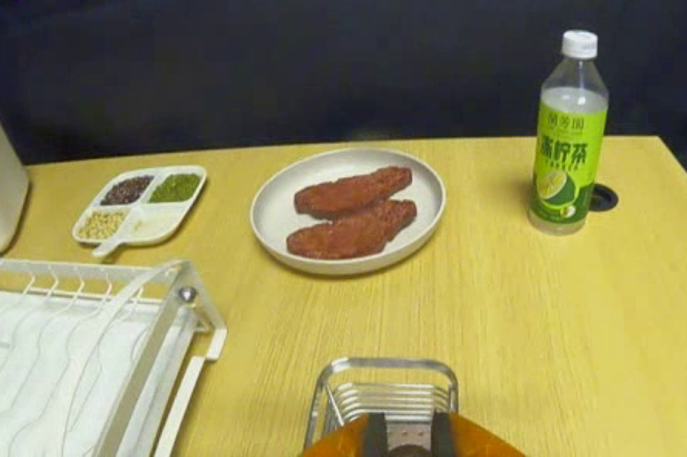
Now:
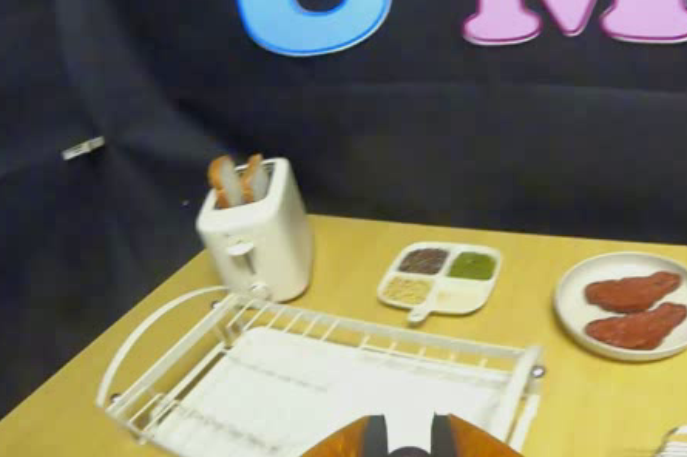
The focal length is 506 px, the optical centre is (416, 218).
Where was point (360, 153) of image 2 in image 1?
[76, 89]
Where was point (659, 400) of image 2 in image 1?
[381, 320]
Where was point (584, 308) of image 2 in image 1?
[291, 217]
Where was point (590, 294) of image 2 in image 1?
[299, 201]
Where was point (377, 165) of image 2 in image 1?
[89, 101]
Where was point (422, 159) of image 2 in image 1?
[130, 86]
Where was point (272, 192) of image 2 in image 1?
out of view
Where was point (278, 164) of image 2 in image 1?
out of view
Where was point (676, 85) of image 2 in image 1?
out of view
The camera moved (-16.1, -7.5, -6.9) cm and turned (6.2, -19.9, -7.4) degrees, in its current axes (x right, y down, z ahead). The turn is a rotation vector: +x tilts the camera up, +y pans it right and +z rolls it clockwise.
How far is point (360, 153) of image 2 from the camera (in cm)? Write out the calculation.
In image 1: (76, 89)
Lens distortion: too large to triangulate
Depth: about 86.9 cm
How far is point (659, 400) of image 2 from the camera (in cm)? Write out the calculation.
In image 1: (381, 320)
Lens distortion: too large to triangulate
Depth: about 45.2 cm
